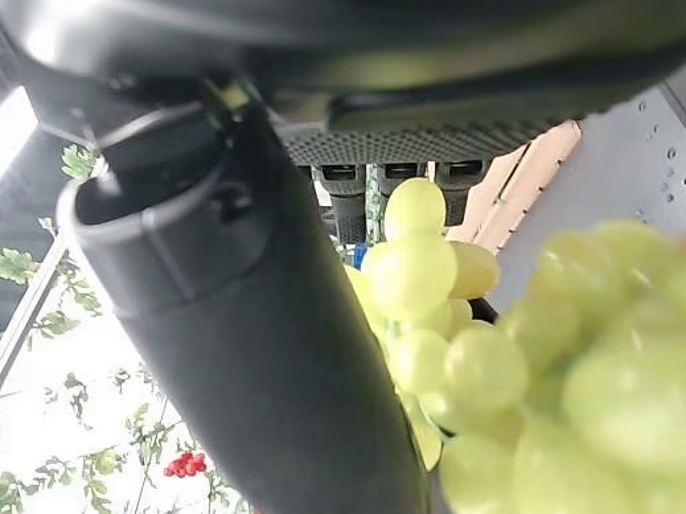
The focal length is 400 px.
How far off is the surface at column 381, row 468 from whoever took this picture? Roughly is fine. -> Approximately 7 cm
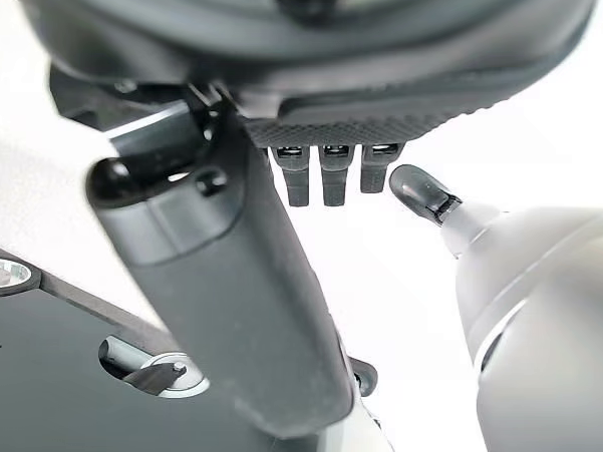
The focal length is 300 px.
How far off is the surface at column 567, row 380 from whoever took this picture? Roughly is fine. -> Approximately 7 cm
